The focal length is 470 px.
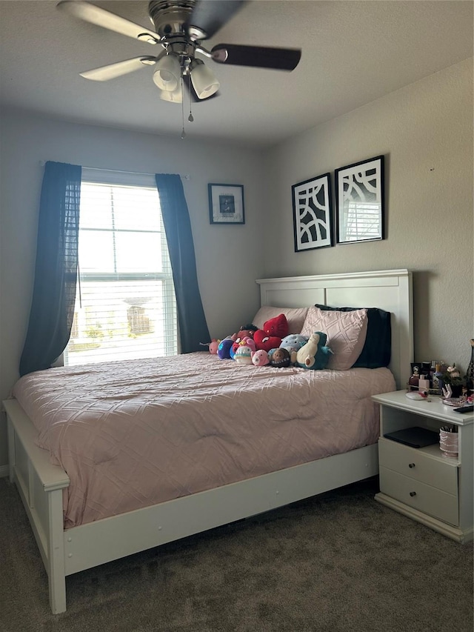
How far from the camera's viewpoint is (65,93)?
9.62ft

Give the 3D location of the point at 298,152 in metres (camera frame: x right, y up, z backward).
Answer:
(0.51, 1.34, -3.88)

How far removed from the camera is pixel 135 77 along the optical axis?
8.98 ft

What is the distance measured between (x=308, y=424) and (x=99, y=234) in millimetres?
2175

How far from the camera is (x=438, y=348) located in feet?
9.25

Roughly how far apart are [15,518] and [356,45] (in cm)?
306

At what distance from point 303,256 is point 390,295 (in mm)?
1056

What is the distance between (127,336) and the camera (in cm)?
372

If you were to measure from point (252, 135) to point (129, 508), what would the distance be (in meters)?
3.01

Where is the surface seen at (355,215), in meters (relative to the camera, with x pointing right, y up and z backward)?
(0.84, 0.71, -3.35)

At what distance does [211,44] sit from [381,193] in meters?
1.42

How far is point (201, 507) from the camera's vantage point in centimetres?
209

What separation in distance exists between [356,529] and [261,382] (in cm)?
85

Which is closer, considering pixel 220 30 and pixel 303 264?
pixel 220 30

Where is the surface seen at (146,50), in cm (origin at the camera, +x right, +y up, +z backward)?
(-47, 137, -244)

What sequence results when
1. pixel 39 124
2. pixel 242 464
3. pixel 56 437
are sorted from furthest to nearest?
pixel 39 124
pixel 242 464
pixel 56 437

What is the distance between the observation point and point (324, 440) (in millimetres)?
2471

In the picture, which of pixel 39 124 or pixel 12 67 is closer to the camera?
pixel 12 67

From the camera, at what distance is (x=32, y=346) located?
128 inches

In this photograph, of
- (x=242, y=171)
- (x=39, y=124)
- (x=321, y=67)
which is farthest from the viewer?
(x=242, y=171)

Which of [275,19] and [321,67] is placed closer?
[275,19]

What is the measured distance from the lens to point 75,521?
180 centimetres

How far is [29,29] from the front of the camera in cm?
219
